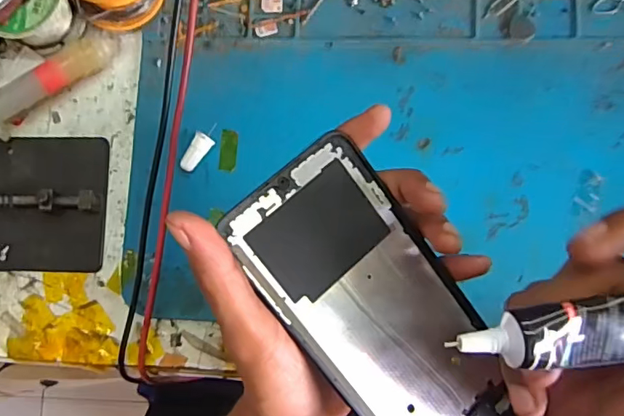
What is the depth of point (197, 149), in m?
0.284
